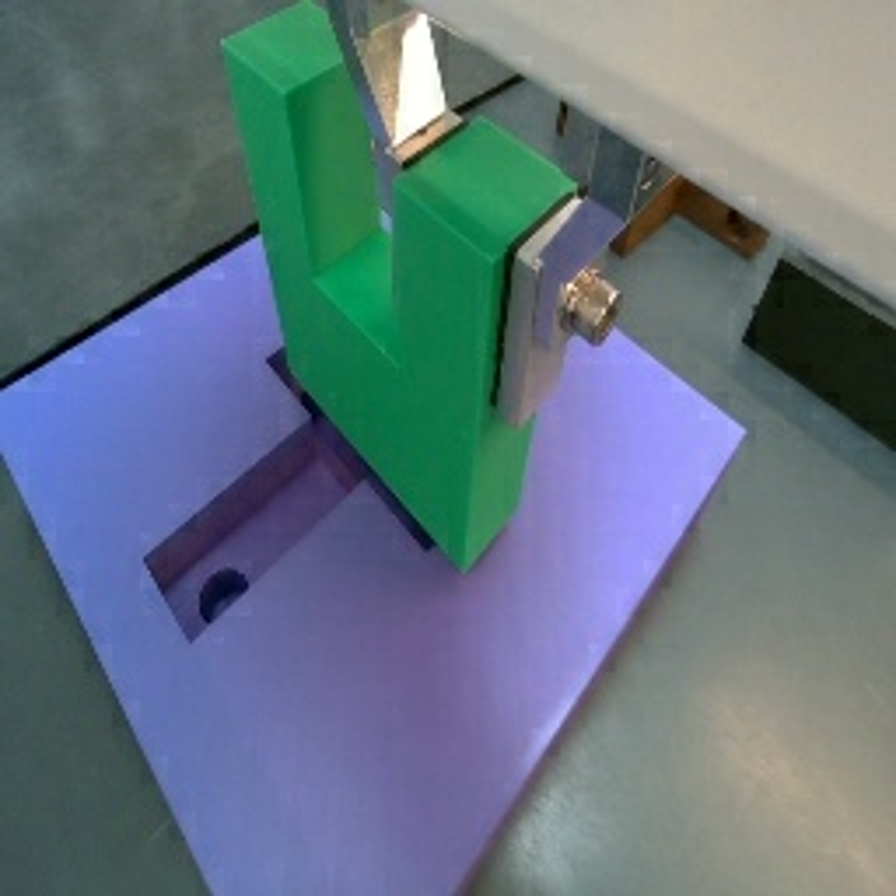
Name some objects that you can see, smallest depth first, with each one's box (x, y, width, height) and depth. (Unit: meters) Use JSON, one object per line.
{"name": "purple square board", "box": [0, 242, 742, 654], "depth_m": 0.171}
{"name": "black rectangular block", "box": [746, 262, 150, 186], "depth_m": 0.313}
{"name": "brown wooden block", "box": [612, 175, 74, 84], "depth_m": 0.386}
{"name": "brown wooden block", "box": [676, 182, 94, 77], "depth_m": 0.399}

